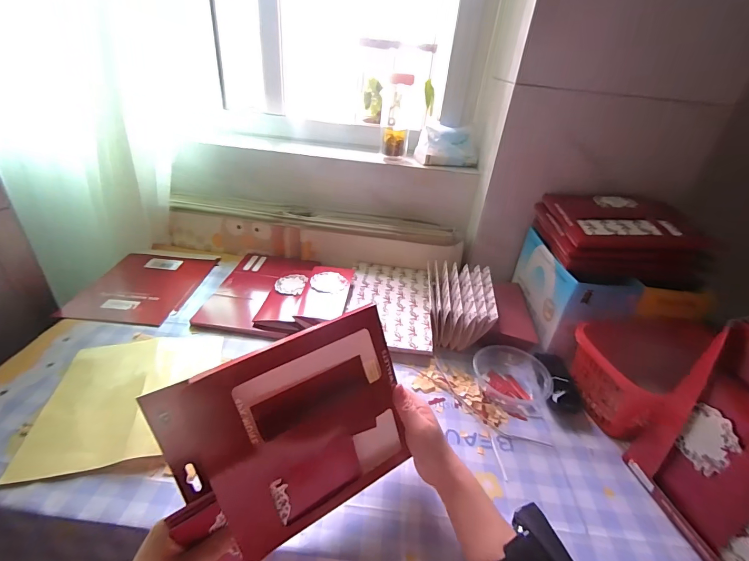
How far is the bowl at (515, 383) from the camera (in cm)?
57.5
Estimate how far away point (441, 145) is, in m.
0.823
